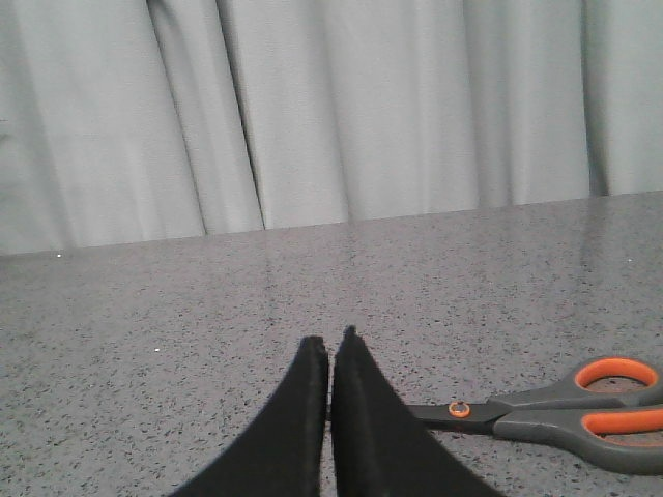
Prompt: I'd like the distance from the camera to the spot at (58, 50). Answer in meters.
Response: 0.586 meters.

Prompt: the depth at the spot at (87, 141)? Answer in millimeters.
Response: Estimated at 612 millimeters.

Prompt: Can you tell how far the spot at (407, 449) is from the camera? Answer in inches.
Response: Maybe 2.8 inches.

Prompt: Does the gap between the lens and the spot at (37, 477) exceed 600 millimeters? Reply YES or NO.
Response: NO.

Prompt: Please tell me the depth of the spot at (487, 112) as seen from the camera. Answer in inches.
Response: Roughly 23.6 inches.

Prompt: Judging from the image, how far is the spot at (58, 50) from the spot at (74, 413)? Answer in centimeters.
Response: Close to 44.9 centimeters.

